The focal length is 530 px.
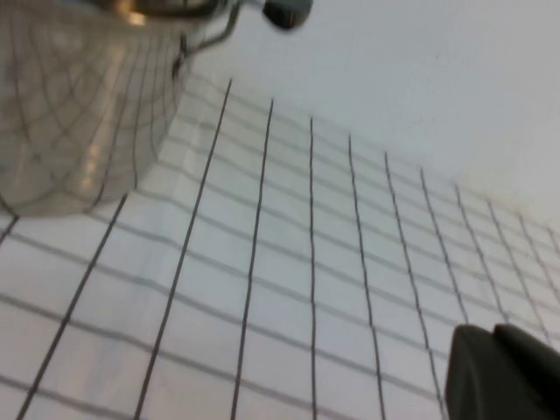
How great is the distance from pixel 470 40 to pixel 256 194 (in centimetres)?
26.6

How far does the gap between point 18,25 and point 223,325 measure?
0.19 metres

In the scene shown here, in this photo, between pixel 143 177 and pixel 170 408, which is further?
pixel 143 177

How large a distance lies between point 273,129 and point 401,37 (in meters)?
0.15

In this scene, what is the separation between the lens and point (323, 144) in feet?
1.79

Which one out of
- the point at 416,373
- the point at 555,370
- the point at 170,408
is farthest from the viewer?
the point at 416,373

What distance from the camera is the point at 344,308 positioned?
383 millimetres

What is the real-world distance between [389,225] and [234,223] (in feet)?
0.56

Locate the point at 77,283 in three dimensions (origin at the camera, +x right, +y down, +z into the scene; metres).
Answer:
(-0.111, 0.034, 0.294)

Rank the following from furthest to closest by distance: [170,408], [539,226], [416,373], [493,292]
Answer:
[539,226] → [493,292] → [416,373] → [170,408]

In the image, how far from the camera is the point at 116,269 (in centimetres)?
31.3

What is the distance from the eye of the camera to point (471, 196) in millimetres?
622

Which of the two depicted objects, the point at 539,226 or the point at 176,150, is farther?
the point at 539,226

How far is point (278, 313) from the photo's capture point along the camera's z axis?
34.8cm

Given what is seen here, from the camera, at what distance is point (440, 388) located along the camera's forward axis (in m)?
0.37

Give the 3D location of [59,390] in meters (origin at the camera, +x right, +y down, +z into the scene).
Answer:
(-0.102, 0.079, 0.248)

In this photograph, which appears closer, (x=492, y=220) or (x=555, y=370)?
(x=555, y=370)

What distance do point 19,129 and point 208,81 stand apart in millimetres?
280

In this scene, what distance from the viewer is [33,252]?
0.30 meters

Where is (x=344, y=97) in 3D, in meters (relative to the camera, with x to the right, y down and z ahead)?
(0.069, -0.129, 0.555)

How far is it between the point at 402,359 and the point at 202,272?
5.99 inches

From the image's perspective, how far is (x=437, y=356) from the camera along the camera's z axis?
0.39 meters

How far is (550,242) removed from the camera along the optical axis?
635 mm
